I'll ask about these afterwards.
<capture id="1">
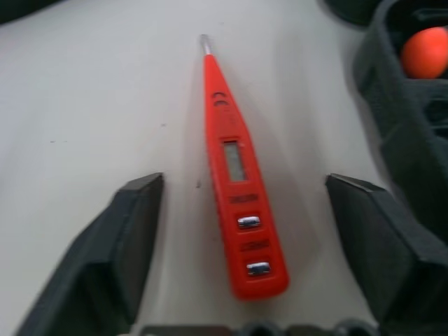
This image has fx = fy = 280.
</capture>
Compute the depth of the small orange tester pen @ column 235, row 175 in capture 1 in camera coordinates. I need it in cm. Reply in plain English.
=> Maybe 9.2 centimetres.
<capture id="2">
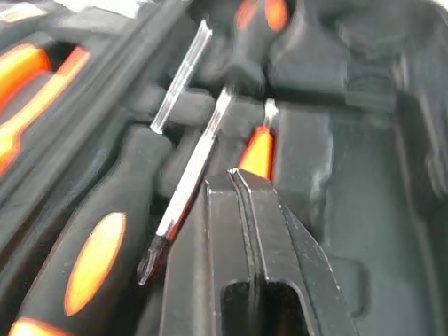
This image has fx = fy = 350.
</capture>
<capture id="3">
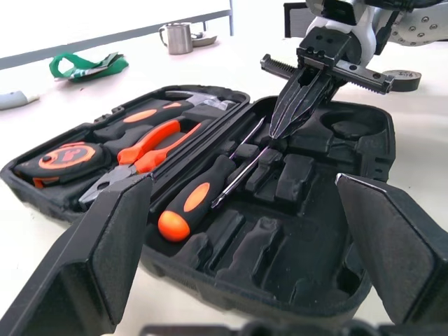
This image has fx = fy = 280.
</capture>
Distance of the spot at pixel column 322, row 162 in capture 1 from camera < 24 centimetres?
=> Yes
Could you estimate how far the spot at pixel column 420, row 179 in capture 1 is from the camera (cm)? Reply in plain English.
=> Somewhere near 8.9 centimetres.
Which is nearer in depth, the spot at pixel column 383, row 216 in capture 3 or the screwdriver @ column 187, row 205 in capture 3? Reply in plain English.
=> The spot at pixel column 383, row 216 in capture 3, by the look of it.
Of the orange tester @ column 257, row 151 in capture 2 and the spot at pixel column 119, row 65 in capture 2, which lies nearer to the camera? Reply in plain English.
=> Closer: the orange tester @ column 257, row 151 in capture 2
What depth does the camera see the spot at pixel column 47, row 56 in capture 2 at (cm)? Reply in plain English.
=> 17.0 centimetres or so.
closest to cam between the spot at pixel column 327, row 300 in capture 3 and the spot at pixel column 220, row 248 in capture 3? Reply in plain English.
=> Looks like the spot at pixel column 327, row 300 in capture 3.
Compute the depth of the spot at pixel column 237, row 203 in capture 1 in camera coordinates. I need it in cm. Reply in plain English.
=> It's roughly 8.7 centimetres from the lens.
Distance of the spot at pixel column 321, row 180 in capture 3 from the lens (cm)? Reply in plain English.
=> Roughly 21.8 centimetres from the viewpoint.
